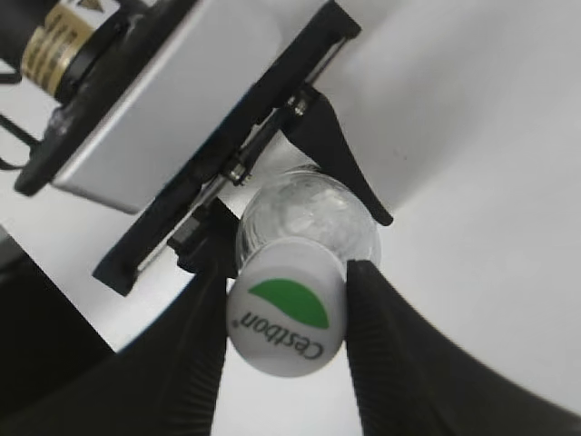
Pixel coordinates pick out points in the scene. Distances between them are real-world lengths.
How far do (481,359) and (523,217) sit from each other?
9.7 cm

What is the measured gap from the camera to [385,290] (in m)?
0.099

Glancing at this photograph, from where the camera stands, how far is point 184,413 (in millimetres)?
76

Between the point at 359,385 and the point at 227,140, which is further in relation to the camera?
the point at 227,140

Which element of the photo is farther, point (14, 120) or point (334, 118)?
point (14, 120)

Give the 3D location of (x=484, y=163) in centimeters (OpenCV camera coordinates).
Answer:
(11.6, -2.3, 27.1)

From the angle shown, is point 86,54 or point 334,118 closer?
point 86,54

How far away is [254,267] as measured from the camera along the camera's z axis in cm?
11.2

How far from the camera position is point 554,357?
0.949ft

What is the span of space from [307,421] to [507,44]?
0.275m

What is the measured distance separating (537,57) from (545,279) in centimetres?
13.4

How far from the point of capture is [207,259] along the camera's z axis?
0.653 ft

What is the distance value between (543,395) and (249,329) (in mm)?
274

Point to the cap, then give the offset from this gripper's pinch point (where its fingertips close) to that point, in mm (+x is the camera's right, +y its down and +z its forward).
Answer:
(286, 319), offset (0, 3, -13)

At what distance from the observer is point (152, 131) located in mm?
109

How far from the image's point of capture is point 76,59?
0.136 metres

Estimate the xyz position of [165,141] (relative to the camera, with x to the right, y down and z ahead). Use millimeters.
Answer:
(-32, -15, 111)

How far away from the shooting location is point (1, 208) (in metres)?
0.309
